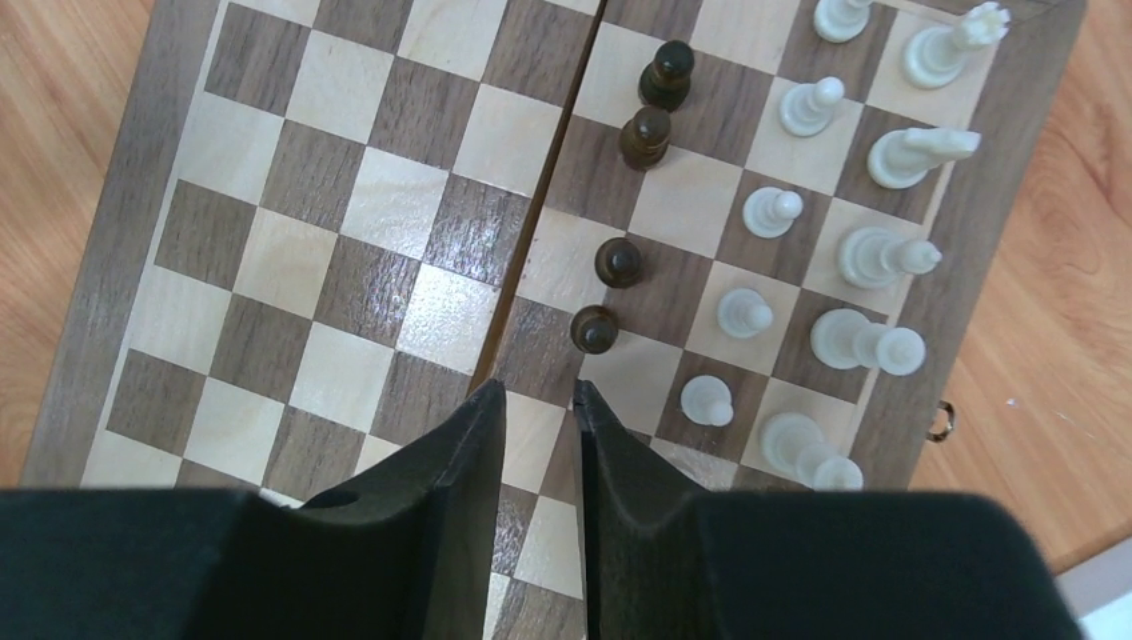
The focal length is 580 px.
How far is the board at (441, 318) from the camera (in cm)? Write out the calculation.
Actual span: about 30.4 cm
Edge pixels: (68, 318), (967, 318)
Span in the image = 967 - 68 = 899 px
Distance from the camera = focal length * actual span / span in the image = 580 * 30.4 / 899 = 19.6 cm
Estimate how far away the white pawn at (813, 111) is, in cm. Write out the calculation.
Actual span: about 1.5 cm
Edge pixels: (806, 84), (819, 131)
Span in the image = sqrt((819 - 806)^2 + (131 - 84)^2) = 49 px
Distance from the camera = focal length * actual span / span in the image = 580 * 1.5 / 49 = 17.8 cm
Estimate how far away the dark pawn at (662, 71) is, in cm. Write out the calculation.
Actual span: about 1.3 cm
Edge pixels: (647, 66), (691, 82)
Span in the image = sqrt((691 - 647)^2 + (82 - 66)^2) = 47 px
Distance from the camera = focal length * actual span / span in the image = 580 * 1.3 / 47 = 16.0 cm
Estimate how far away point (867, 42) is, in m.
0.18
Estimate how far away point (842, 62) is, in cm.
18.0
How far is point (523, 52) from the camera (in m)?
0.18
